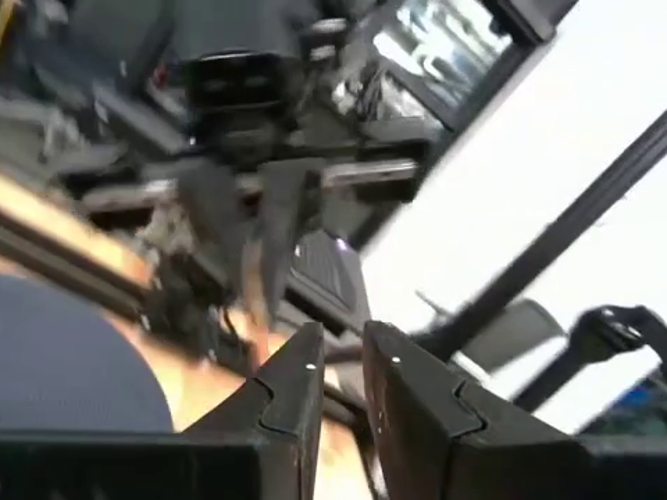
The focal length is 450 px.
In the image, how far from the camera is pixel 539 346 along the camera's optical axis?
2.04 m

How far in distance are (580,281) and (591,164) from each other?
0.83m

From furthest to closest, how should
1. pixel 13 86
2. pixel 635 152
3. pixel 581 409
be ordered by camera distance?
pixel 581 409, pixel 13 86, pixel 635 152

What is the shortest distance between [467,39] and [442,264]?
1.67 metres

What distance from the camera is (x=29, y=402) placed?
1.318 ft

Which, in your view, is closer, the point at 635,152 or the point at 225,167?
the point at 225,167

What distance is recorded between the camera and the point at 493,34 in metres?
3.46

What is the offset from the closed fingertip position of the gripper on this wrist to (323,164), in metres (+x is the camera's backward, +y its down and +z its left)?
(-0.117, -0.063, 0.006)

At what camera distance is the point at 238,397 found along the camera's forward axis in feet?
0.20

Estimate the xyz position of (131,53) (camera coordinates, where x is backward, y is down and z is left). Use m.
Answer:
(-0.887, -0.403, 0.415)

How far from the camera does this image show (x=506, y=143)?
3.41 metres

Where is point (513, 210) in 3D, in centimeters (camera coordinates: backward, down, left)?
(-344.6, -29.1, -131.7)

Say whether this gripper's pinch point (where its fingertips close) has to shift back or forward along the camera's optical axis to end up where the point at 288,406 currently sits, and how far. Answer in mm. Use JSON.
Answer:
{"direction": "back", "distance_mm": 49}

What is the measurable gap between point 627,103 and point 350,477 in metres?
3.44

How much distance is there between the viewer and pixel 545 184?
3377mm

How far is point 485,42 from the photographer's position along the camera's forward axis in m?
3.39

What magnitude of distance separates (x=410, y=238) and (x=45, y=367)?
3.27 meters

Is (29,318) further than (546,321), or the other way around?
(546,321)

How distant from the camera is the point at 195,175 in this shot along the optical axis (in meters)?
0.21

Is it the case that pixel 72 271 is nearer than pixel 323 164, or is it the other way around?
pixel 323 164

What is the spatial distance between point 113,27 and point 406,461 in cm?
287.7

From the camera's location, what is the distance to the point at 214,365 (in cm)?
65.2

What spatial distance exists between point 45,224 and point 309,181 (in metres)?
0.57

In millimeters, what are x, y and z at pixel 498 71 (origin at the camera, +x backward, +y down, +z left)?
(-3457, -1326, -1211)

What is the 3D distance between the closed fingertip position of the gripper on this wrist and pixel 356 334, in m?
0.92

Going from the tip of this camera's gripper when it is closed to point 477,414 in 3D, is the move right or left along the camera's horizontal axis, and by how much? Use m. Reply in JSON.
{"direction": "right", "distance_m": 0.019}

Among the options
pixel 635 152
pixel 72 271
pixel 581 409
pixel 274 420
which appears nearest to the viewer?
pixel 274 420
